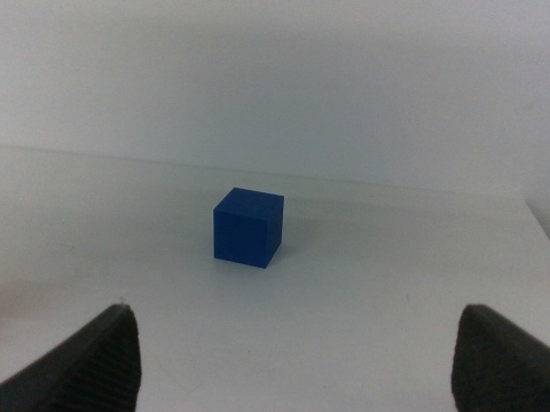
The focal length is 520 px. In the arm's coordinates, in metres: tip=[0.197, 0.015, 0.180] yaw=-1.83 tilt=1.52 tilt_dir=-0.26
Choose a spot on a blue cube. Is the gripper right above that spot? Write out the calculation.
Blue cube: pixel (246, 227)
Going straight down, the gripper lands: below the image
Gap right in the image ≈ -0.023 m
Gap up in the image ≈ 0.308 m
Image right, in the arm's axes = (cos(yaw), sin(yaw)) = (cos(-1.83), sin(-1.83)) = (-0.256, -0.967)
Image up, in the arm's axes = (-sin(yaw), cos(yaw)) = (0.967, -0.256)
Move = gap right · image right + gap up · image up = -0.023 · (-0.256, -0.967) + 0.308 · (0.967, -0.256) = (0.304, -0.057) m
New position = tip + move = (0.197, 0.015) + (0.304, -0.057) = (0.501, -0.042) m
Length of the move = √(0.304² + (-0.057)²) = 0.309 m
Lined up (within 0.02 m)? 0.309 ≥ 0.02, so no
